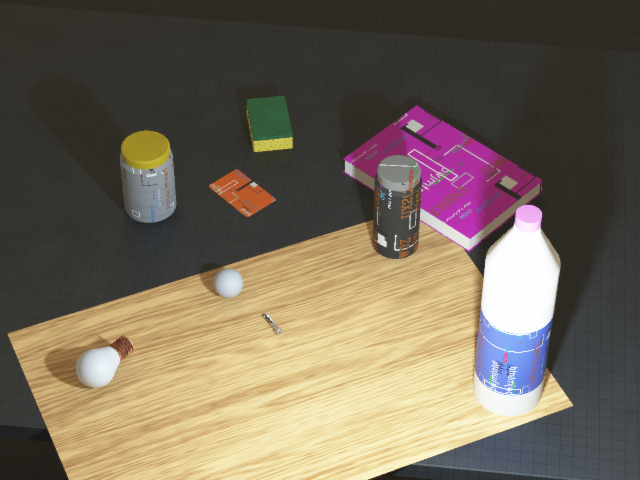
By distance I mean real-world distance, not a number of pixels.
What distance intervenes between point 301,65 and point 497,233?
1.490ft

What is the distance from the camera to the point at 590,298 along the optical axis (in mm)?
2334

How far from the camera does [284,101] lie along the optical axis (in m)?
2.57

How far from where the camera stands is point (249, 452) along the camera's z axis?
215.0 centimetres

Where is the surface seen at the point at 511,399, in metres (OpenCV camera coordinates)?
(0.237, 0.198, 2.169)

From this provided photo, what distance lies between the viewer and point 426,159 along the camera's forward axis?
2.49 meters

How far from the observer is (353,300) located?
2.33m

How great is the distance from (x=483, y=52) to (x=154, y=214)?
613mm

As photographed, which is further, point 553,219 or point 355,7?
point 355,7

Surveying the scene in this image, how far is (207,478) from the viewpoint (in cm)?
212.2

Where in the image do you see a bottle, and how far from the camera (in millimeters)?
(516, 317), 2062 millimeters

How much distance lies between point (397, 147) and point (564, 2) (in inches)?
59.10

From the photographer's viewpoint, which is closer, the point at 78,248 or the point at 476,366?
the point at 476,366

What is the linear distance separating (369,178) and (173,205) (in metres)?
0.28

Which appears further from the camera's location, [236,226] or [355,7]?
[355,7]

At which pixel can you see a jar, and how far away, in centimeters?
(397,207), 230.6 centimeters

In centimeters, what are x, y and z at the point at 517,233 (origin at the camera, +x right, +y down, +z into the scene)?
(22.7, -0.7, 201.0)

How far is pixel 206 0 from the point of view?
3.89 metres

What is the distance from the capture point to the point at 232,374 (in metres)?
2.24
